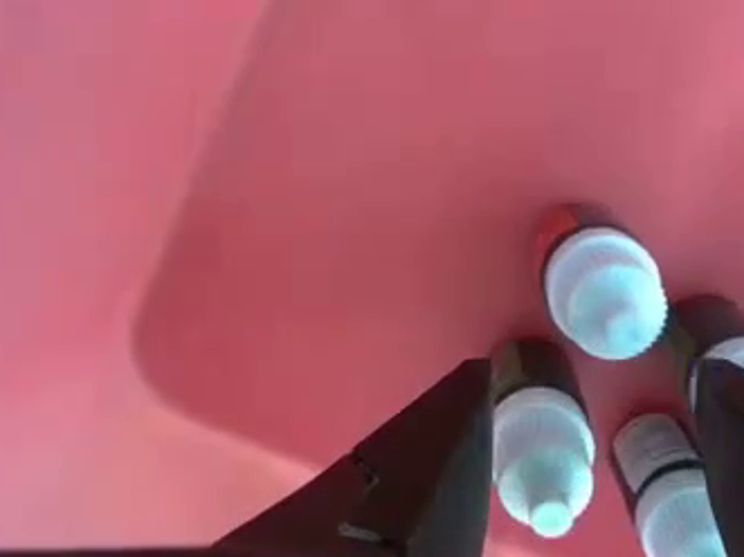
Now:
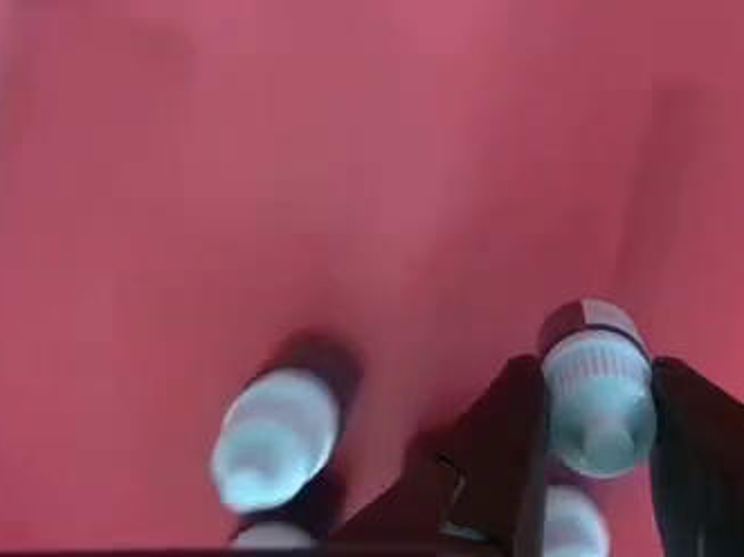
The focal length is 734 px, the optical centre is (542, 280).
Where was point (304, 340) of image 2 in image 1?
[572, 211]
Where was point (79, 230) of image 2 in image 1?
[373, 44]
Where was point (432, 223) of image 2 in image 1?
[732, 114]
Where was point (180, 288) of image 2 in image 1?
[461, 130]
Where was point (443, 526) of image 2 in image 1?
on the gripper
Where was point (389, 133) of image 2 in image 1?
[716, 9]
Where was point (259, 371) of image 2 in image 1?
[518, 235]
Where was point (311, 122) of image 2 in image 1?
out of view
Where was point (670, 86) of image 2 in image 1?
out of view
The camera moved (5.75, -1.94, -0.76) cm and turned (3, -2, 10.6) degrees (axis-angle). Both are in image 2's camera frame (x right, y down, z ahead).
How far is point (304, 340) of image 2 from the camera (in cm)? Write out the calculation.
In image 1: (572, 211)
Lens distortion: small
Without the rotation = (572, 211) rotated by (-3, 2, -10.6) degrees = (588, 243)
Parallax in x = 588 − 304 = 284 px
Pixels from centre = 588 − 542 = 46 px
Depth = (focal length × move right − pixels from centre × move ahead) / parallax = (734 × 5.75 − 46 × (-0.76)) / 284 = (4220.5 − (-34.96)) / 284 = 4255.46 / 284 = 15.0 cm
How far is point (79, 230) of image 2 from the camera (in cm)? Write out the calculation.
In image 1: (373, 44)
Lens distortion: small
Without the rotation = (373, 44) rotated by (-3, 2, -10.6) degrees = (366, 119)
Parallax in x = 366 − 79 = 287 px
Pixels from centre = 366 − 542 = -176 px
Depth = (focal length × move right − pixels from centre × move ahead) / parallax = (734 × 5.75 − (-176) × (-0.76)) / 287 = (4220.5 − 133.76) / 287 = 4086.74 / 287 = 14.2 cm
